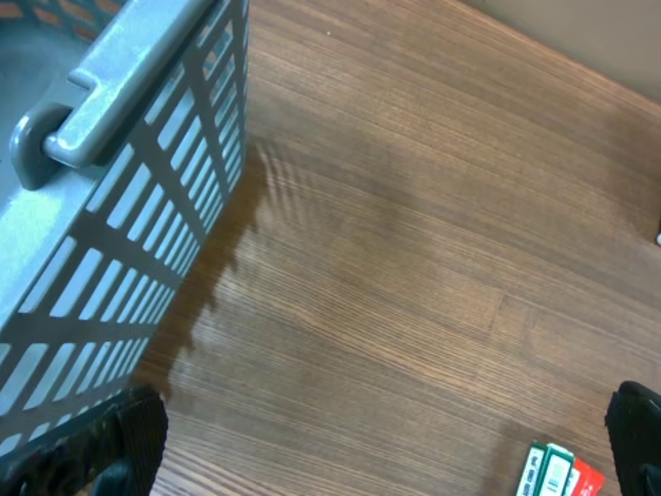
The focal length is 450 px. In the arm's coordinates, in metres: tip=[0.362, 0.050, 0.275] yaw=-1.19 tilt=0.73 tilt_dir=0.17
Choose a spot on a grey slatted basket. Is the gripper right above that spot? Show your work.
Grey slatted basket: at (95, 132)
Going straight down, the gripper lands at: (323, 375)
Gap right in the image ≈ -0.069 m
Gap up in the image ≈ 0.062 m
Image right, in the arm's axes = (cos(yaw), sin(yaw)) = (cos(-1.19), sin(-1.19)) = (0.372, -0.928)
Image up, in the arm's axes = (-sin(yaw), cos(yaw)) = (0.928, 0.372)
Move = gap right × image right + gap up × image up = -0.069 × (0.372, -0.928) + 0.062 × (0.928, 0.372) = (0.032, 0.087) m
Goal = tip + move = (0.362, 0.050) + (0.032, 0.087) = (0.394, 0.137) m
Length of the move = √(0.032² + 0.087²) = 0.093 m
Lined up (within 0.02 m)? 0.093 ≥ 0.02, so no
